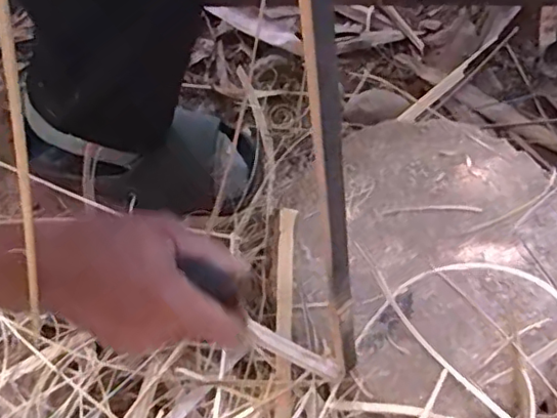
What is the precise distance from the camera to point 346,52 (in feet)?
2.488

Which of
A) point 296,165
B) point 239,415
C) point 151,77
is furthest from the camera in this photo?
point 296,165

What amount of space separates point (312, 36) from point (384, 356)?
28.7cm

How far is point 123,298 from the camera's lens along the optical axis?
36.7 cm

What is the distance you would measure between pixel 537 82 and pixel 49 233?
62.2cm

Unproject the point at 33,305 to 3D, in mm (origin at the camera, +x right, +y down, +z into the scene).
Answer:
(-151, 59, 378)

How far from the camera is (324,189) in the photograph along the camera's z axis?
31.2 centimetres

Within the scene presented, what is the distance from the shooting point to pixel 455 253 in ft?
1.564

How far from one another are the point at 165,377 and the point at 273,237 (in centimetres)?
19.8

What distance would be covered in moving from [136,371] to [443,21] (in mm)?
564

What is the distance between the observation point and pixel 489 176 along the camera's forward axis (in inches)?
19.36

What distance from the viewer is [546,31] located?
2.548 ft

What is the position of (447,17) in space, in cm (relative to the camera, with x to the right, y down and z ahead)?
(22.0, -24.9, 78.3)

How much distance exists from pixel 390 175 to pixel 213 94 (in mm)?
303

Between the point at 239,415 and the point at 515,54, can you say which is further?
the point at 515,54

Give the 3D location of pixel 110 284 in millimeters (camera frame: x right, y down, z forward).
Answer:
(-101, 44, 367)

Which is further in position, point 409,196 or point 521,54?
point 521,54

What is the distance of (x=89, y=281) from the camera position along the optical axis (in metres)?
0.366

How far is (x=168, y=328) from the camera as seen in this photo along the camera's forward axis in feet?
1.206

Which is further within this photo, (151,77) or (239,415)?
(239,415)

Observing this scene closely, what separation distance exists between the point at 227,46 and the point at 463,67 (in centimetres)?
29.5

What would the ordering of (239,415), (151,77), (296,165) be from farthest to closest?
(296,165) → (239,415) → (151,77)

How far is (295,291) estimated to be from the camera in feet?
1.624
